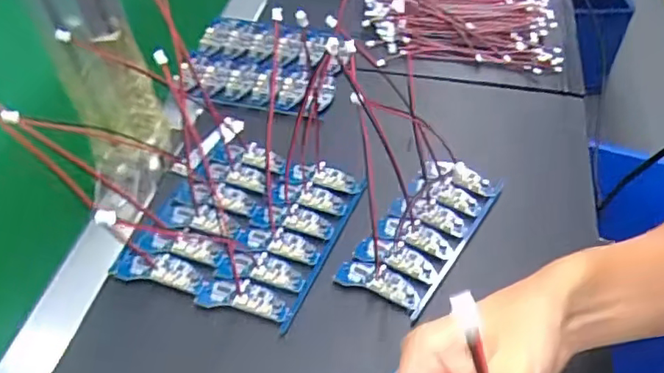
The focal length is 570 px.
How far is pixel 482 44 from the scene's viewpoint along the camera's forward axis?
62.3cm

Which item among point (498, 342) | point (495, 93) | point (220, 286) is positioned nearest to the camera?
point (498, 342)

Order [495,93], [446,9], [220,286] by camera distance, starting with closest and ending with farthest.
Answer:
[220,286] < [495,93] < [446,9]

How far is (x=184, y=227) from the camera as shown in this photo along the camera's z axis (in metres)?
0.46

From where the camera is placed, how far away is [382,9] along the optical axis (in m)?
0.65

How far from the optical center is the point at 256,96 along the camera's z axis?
0.57 meters

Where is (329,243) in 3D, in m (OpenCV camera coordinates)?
(-0.001, 0.045, 0.445)

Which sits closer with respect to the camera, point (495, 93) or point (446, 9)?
point (495, 93)

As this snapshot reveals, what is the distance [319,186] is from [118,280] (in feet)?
0.55

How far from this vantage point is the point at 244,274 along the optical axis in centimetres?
42.7

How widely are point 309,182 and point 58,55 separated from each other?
0.19m

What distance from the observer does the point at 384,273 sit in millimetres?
418

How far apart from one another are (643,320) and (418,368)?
0.15 m

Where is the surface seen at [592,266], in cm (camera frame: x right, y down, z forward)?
(15.0, 4.6, 31.0)

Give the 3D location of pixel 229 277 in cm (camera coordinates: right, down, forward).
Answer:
(-7.3, 6.7, 42.7)

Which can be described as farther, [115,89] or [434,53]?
[434,53]

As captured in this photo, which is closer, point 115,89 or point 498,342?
point 498,342

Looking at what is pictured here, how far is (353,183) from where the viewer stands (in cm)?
48.5

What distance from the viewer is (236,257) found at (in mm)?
440

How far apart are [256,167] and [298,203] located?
0.06 m

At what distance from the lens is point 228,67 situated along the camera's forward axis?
0.60 meters

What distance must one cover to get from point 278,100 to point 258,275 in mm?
205

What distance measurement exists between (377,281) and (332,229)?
0.06m
